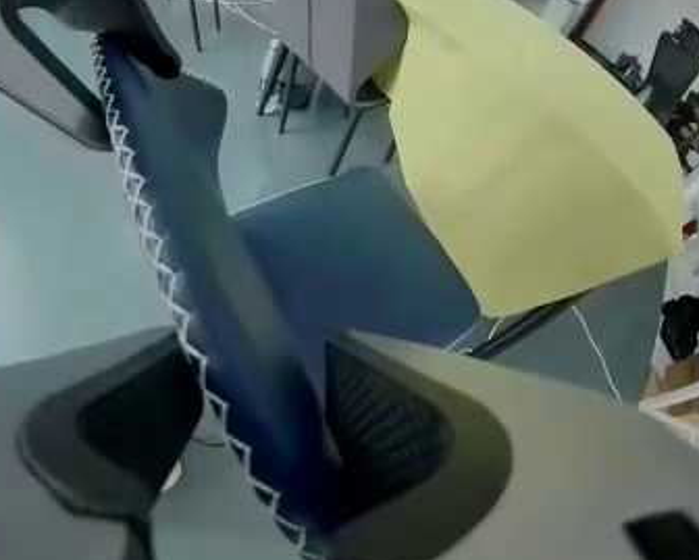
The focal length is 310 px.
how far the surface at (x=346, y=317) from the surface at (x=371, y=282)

It's about 0.081 meters.

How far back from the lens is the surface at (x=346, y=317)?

0.528 meters or so.

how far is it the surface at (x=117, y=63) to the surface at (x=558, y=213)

I'd say 0.642 meters.

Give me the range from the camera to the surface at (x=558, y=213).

Its depth is about 0.524 meters.

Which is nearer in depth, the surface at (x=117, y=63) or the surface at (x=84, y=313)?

The surface at (x=117, y=63) is closest.

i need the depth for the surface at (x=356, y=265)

0.570 meters.

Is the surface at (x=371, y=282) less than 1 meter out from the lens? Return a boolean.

true

